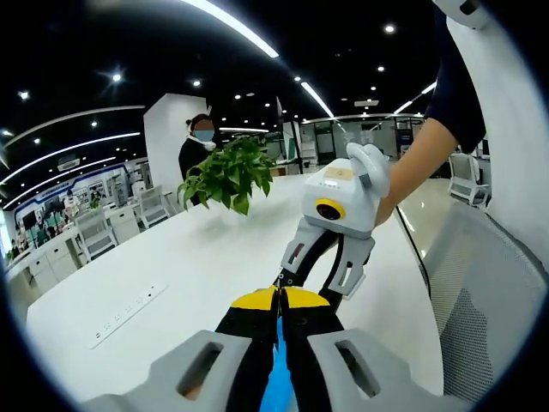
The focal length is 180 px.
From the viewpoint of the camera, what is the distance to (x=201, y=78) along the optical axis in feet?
8.592

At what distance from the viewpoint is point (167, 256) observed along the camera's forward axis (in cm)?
52.7

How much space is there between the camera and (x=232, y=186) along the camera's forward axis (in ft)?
2.017

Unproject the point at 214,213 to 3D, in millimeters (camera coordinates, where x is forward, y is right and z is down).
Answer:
(952, -352, 34)

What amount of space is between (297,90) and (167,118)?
3.203 metres

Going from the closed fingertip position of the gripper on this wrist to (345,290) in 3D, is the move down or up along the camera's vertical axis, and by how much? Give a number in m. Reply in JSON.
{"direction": "down", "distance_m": 0.020}

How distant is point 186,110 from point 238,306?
3777 mm

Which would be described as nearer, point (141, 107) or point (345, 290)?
point (345, 290)

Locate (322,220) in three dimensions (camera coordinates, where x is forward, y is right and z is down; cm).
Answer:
(17.4, 4.4, 1.3)

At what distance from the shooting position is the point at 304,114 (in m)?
5.165

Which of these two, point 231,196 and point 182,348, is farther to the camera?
point 231,196

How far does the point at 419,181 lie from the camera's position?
0.189m

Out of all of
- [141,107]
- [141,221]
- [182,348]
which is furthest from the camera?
[141,107]

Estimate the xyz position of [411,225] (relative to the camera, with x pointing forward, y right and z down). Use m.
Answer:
(2.122, 1.946, 0.267)

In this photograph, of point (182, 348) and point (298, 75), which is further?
point (298, 75)

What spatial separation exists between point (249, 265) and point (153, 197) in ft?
8.821

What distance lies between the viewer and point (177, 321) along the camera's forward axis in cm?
25.9

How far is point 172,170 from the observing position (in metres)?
2.773

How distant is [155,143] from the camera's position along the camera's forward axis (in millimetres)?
2784

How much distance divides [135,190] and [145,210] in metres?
0.871

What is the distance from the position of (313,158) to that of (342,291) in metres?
5.592

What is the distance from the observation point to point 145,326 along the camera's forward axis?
0.231 m

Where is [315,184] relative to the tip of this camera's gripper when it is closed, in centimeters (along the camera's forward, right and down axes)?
(3.1, 2.7, -7.7)

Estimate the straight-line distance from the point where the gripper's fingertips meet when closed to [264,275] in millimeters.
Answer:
296

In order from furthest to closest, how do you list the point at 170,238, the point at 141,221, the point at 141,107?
the point at 141,107
the point at 141,221
the point at 170,238

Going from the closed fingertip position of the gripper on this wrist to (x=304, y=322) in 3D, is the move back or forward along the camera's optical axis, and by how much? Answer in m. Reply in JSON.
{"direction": "back", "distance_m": 0.049}

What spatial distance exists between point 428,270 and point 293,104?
535.8 cm
